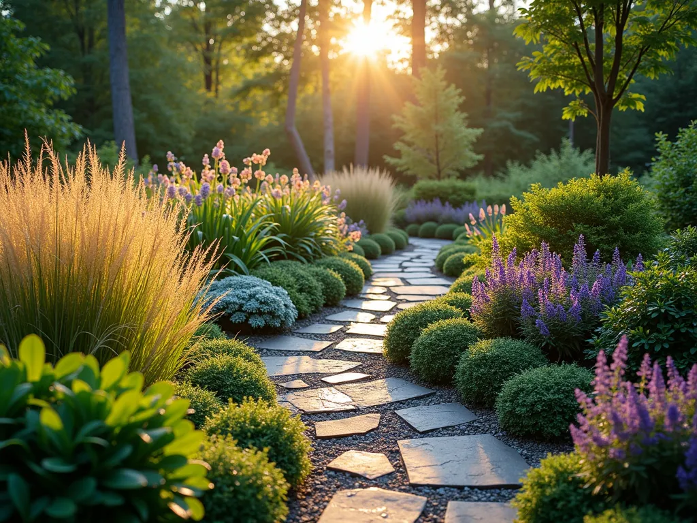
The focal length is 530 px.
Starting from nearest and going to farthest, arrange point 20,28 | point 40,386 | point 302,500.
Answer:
point 40,386 → point 302,500 → point 20,28

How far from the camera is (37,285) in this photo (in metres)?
2.48

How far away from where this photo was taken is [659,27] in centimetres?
577

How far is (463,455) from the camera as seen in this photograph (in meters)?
2.68

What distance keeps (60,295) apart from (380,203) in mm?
9195

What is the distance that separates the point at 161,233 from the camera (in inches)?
102

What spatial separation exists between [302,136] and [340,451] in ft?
88.9

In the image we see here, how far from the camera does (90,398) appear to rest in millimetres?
1517

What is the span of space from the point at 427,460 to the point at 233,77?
3397 cm

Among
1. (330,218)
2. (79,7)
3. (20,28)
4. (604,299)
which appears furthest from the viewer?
(79,7)

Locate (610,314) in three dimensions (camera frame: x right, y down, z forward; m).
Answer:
(1.48, 0.30, 3.00)

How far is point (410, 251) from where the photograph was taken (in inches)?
430

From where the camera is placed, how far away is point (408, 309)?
14.8 ft

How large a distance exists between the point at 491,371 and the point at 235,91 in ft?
66.5

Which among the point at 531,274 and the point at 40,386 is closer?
the point at 40,386

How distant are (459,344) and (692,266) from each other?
1.50 meters

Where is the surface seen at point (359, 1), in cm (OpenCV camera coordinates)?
(43, -1001, 2041)

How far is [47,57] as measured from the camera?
19.5m

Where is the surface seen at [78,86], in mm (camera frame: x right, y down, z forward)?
(-10285, -6653, 20234)

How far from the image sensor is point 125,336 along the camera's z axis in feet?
8.57

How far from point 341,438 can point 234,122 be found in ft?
82.4

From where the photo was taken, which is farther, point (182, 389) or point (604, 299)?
point (604, 299)
